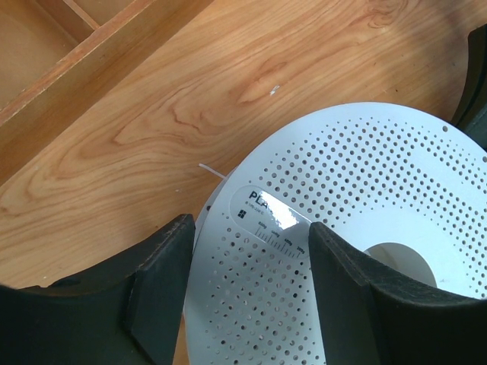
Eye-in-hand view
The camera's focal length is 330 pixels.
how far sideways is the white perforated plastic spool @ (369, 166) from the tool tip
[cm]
Right: 5.8 cm
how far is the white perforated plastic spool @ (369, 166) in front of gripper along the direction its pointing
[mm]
32 mm
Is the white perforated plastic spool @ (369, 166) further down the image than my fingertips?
No
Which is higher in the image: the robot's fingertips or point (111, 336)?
The robot's fingertips
